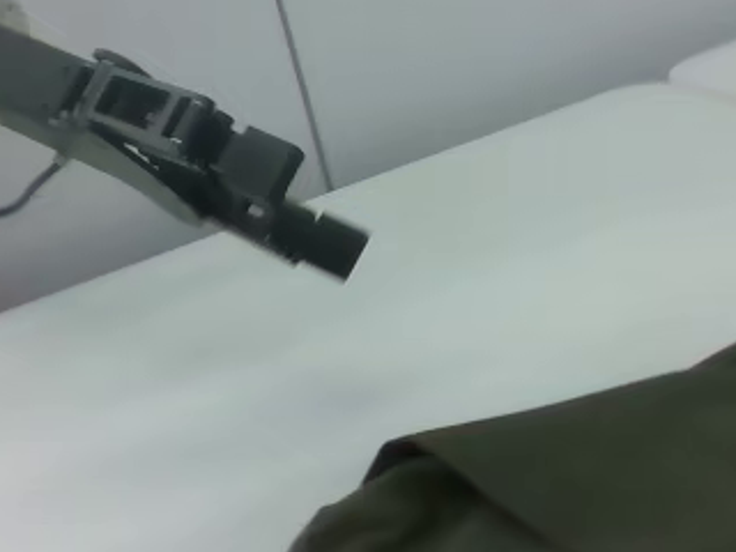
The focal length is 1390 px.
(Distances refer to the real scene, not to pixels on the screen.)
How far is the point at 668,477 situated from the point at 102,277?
424 mm

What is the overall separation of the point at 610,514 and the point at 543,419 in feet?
0.189

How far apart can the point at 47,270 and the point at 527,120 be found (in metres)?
0.318

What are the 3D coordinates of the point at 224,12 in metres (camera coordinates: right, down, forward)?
(-0.085, -0.155, 0.815)

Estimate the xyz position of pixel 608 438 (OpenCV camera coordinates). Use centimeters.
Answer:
(8.1, 5.5, 47.7)

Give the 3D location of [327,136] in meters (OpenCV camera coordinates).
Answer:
(-0.025, -0.086, 0.859)

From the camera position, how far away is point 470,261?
0.677 meters

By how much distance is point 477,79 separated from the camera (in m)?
0.879

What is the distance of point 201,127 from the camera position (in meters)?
0.456

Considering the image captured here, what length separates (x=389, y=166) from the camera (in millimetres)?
877

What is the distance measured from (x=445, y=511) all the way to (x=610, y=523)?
5.7 centimetres

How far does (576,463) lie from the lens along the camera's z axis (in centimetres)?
46.8

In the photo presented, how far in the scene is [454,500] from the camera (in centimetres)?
47.1

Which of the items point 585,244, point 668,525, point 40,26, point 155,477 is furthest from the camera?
point 40,26

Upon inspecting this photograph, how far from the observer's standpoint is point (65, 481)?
57.1 centimetres

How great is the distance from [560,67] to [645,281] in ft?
1.048

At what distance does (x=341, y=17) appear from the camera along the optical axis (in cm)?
83.9

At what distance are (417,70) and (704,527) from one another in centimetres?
48.7

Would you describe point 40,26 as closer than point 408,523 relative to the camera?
No

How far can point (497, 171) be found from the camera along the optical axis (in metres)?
0.780

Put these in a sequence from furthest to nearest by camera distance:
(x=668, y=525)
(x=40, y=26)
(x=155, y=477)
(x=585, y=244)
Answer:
(x=40, y=26)
(x=585, y=244)
(x=155, y=477)
(x=668, y=525)

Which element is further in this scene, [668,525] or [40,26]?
[40,26]

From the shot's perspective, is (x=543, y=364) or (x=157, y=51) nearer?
(x=543, y=364)
